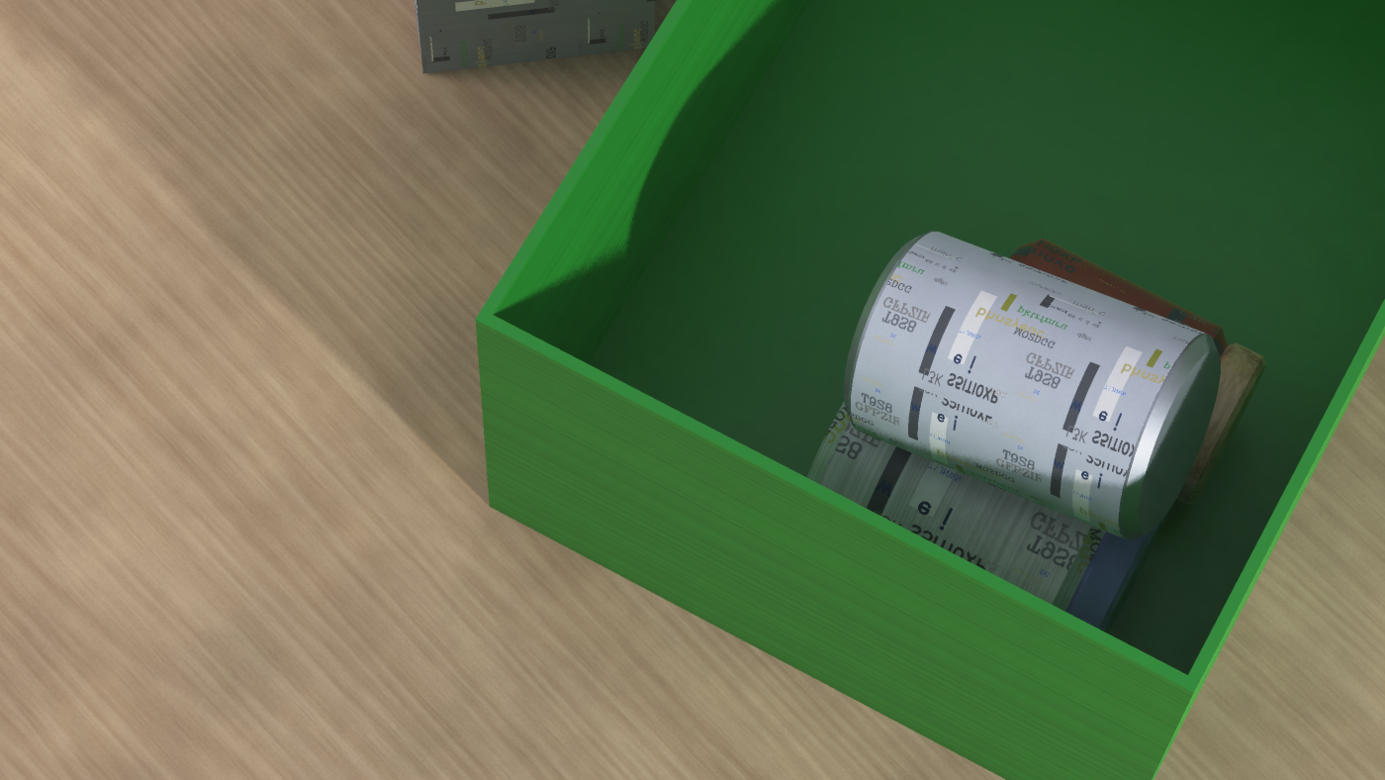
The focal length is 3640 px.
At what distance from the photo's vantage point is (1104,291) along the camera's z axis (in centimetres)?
130.9

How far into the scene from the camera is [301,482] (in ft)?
4.41

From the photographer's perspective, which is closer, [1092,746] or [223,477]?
[1092,746]

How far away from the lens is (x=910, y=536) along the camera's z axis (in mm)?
1159

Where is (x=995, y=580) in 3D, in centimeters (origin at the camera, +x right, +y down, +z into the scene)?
(9.6, 6.0, 115.4)

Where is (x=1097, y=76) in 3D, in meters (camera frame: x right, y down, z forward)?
(0.157, -0.121, 1.413)

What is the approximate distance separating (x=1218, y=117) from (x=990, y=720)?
0.28 metres

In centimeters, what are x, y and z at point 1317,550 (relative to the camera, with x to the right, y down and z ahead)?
(23.0, 5.9, 134.2)

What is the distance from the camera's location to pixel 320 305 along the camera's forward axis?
53.97 inches

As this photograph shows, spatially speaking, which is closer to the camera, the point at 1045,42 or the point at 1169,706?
the point at 1169,706

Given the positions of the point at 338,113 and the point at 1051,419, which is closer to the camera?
the point at 1051,419

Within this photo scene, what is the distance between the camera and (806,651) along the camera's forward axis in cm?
129.8

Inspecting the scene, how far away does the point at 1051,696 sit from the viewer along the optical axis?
3.968ft

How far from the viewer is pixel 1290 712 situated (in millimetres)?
1318

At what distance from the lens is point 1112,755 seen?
4.028 feet

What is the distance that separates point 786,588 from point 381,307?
21.6cm

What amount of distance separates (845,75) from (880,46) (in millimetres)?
19

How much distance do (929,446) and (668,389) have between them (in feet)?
0.51

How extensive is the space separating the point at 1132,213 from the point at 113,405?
15.42 inches

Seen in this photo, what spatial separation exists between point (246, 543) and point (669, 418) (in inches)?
8.99

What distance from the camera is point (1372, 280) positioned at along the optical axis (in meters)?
1.38
